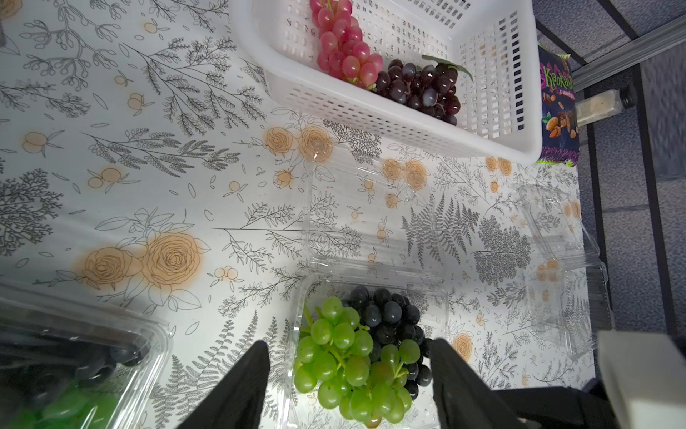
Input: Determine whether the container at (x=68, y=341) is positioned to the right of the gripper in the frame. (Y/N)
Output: N
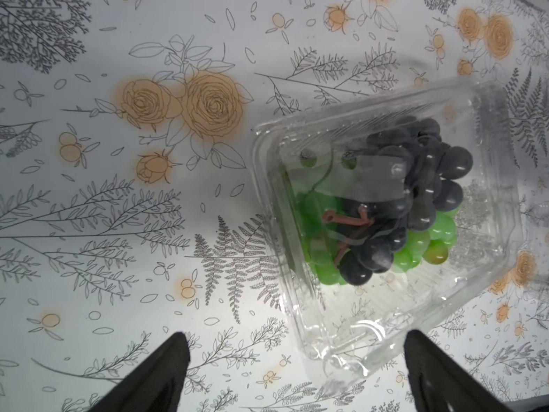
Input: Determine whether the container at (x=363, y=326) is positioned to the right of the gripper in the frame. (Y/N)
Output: Y
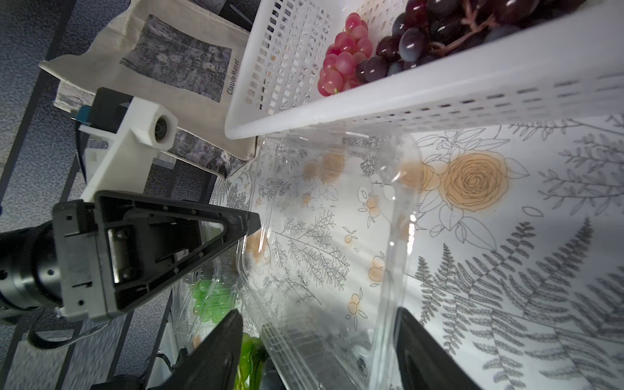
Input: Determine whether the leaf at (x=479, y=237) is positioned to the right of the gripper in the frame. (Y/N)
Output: Y
